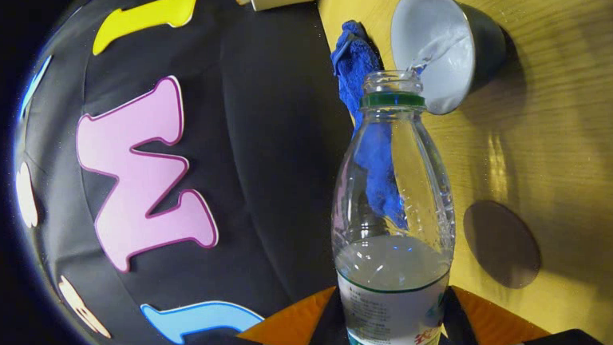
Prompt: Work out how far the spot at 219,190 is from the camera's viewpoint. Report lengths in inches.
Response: 17.7 inches

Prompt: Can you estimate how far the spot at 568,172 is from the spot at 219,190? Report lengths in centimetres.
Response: 47.4 centimetres

